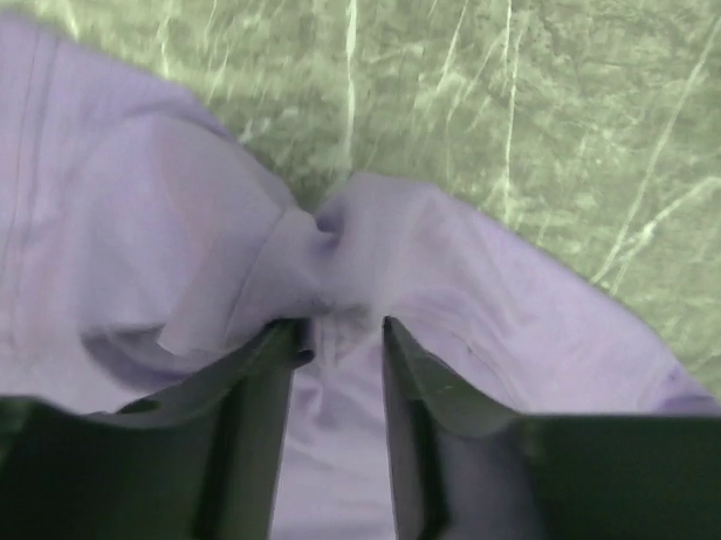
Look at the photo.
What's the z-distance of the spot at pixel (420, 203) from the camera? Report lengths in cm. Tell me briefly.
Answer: About 25.8 centimeters from the camera.
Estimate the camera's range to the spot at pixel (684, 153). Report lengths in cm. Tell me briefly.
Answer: About 35.6 centimeters from the camera.
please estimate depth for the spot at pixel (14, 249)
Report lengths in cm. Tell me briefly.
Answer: 20.1 centimeters or so.
